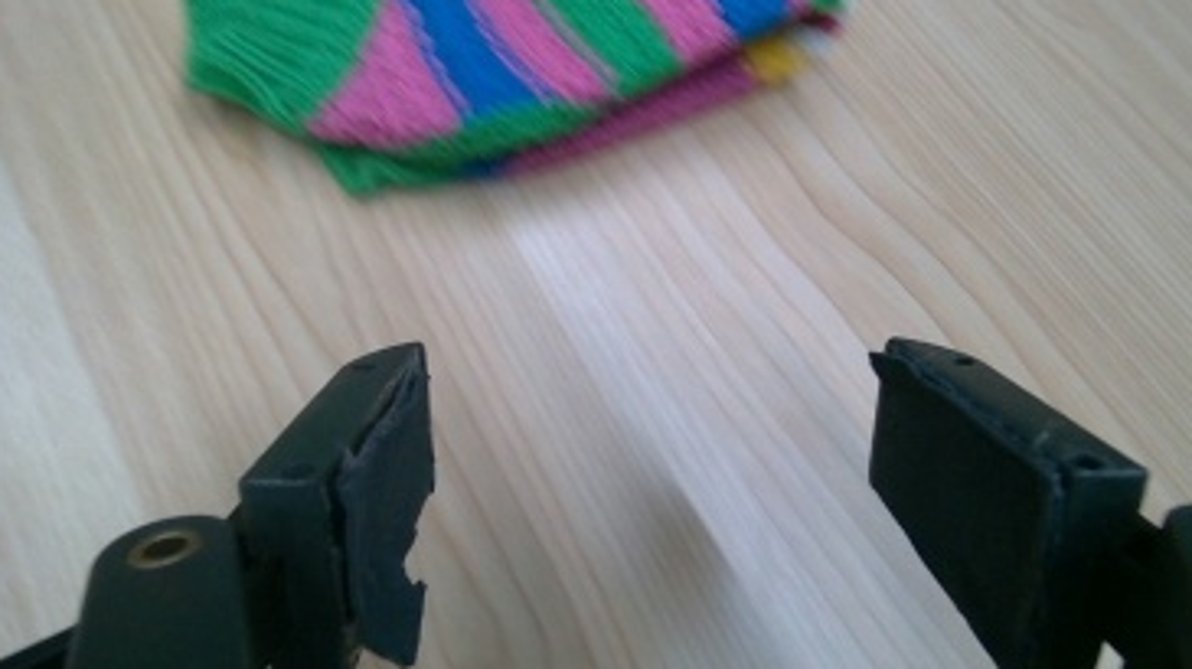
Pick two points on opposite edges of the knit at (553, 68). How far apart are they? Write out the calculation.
Physical size ≈ 13.9 cm
Opposite edges: (187, 68), (795, 68)
Size in pixels = 795 - 187 = 608 px
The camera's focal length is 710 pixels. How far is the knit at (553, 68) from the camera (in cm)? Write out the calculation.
Distance from the camera = focal length * physical size / size in pixels = 710 * 13.9 / 608 = 16.2 cm
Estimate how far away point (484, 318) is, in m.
0.141
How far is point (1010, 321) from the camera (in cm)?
16.8
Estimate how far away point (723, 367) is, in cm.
14.7
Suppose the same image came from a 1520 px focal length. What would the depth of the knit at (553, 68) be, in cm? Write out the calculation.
Distance from the camera = focal length * physical size / size in pixels = 1520 * 13.9 / 608 = 34.8 cm
